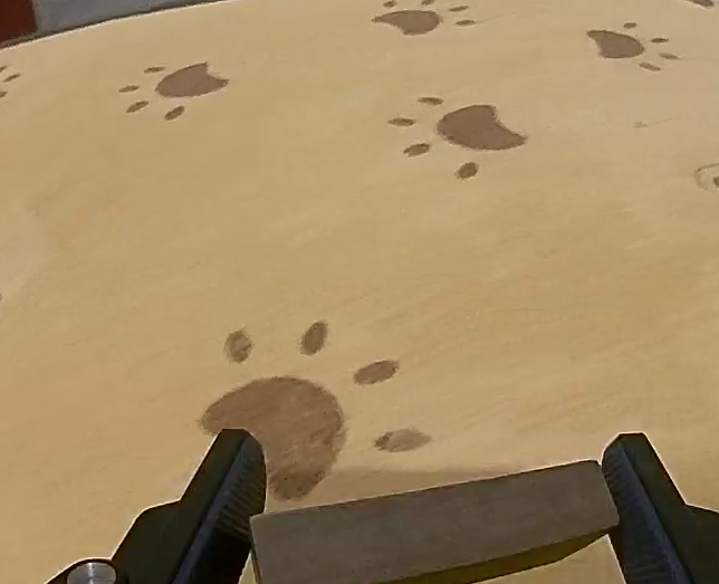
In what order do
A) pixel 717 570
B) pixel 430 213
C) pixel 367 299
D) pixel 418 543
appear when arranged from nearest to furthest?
pixel 717 570 → pixel 418 543 → pixel 367 299 → pixel 430 213

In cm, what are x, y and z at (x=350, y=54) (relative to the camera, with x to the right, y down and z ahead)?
(-0.7, -13.7, 38.4)

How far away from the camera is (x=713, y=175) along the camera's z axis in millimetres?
285

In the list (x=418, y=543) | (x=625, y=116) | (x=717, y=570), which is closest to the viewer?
(x=717, y=570)

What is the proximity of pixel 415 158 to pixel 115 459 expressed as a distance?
18.2 centimetres

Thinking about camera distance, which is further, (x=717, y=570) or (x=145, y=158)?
(x=145, y=158)

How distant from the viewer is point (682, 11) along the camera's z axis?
1.412ft

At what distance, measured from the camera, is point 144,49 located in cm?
41.1

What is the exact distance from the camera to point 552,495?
0.104 metres

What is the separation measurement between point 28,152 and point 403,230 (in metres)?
0.210

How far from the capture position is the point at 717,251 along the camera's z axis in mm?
247

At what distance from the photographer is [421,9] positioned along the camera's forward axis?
1.406 feet

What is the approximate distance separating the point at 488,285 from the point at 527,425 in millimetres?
61

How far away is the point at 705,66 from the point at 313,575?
39.0 centimetres

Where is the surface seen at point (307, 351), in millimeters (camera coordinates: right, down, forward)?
(-17, 19, 225)

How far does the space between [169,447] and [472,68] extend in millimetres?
264

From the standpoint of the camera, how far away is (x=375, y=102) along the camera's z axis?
0.341 m

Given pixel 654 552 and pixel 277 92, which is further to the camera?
pixel 277 92

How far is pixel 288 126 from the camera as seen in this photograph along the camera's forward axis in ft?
1.078

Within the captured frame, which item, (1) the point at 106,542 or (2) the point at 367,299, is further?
(2) the point at 367,299

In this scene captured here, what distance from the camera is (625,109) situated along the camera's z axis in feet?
1.072

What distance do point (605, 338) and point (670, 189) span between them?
99 millimetres

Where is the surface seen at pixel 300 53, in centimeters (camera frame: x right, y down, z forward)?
(-3.6, -14.0, 38.9)
